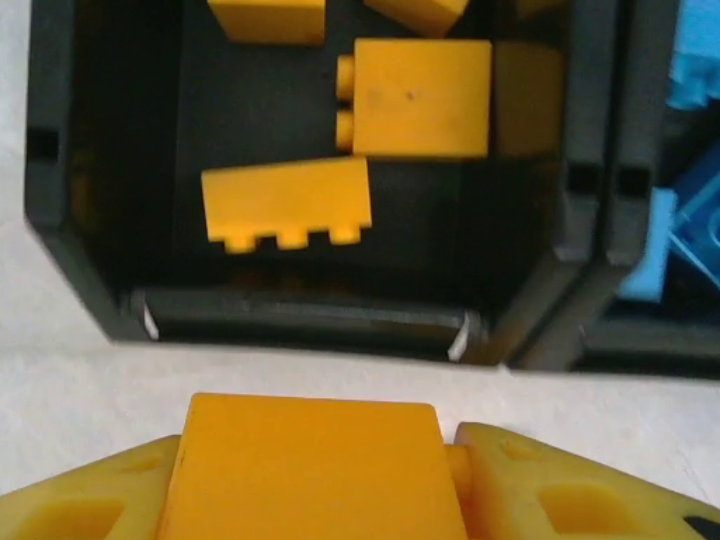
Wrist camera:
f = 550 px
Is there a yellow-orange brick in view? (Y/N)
Y

